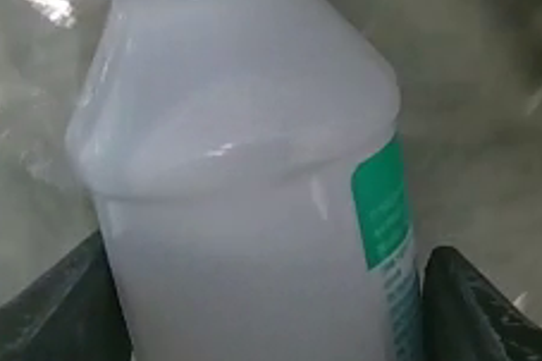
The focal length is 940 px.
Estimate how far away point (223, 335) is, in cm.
12.0
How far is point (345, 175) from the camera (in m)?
0.12
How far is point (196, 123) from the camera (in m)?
0.11
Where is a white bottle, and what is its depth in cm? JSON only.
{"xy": [235, 149], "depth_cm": 11.2}
